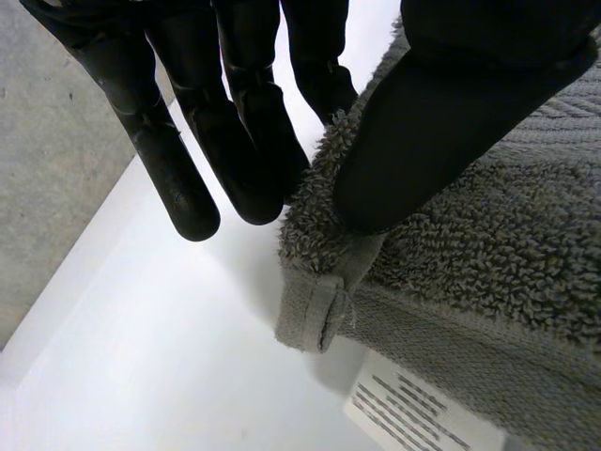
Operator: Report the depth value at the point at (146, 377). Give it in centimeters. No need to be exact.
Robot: Its depth is about 24cm.
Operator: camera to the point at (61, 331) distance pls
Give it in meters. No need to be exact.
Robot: It's 0.37m away.
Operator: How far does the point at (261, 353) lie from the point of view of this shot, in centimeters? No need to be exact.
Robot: Approximately 18cm.
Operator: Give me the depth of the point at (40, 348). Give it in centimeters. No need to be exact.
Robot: Looks like 38cm.
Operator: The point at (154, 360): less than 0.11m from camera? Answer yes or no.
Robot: no
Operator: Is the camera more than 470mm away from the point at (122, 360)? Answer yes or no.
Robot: no
